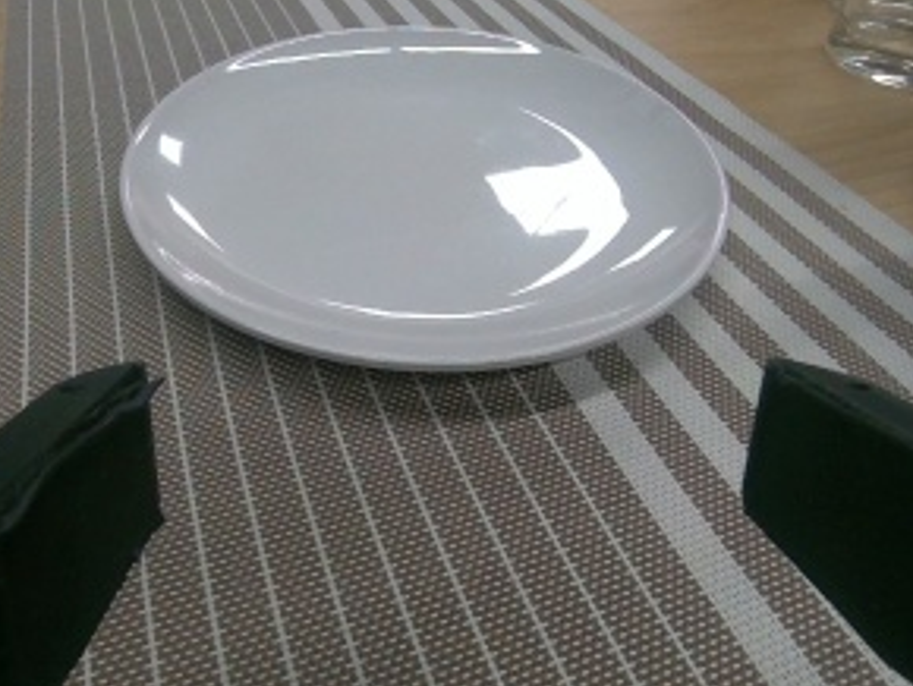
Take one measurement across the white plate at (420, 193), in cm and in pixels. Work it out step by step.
True size ≈ 19.1 cm
Edge pixels: (121, 199), (728, 199)
Size in pixels = 728 - 121 = 607 px
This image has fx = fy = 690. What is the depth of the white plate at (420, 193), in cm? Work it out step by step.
Depth = focal length * true size / size in pixels = 690 * 19.1 / 607 = 21.7 cm
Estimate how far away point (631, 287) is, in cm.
19.6
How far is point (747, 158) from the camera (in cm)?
26.8
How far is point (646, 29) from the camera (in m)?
0.35
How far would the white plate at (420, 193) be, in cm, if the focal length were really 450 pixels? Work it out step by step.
Depth = focal length * true size / size in pixels = 450 * 19.1 / 607 = 14.2 cm
